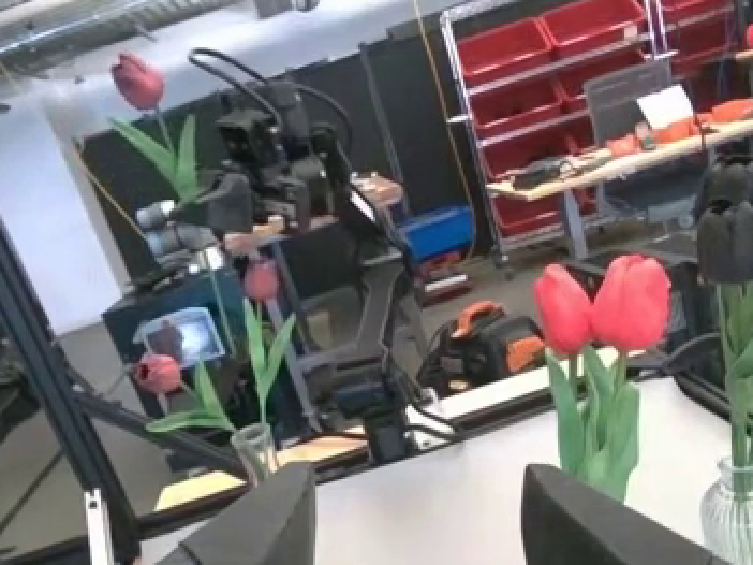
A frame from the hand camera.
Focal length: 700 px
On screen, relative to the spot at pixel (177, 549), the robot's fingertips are higher.
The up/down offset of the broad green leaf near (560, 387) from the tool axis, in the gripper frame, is 8 cm down.
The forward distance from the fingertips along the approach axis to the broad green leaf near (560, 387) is 24 cm.
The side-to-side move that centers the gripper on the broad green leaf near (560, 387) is 10 cm to the right.
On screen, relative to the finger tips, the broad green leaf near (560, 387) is higher.
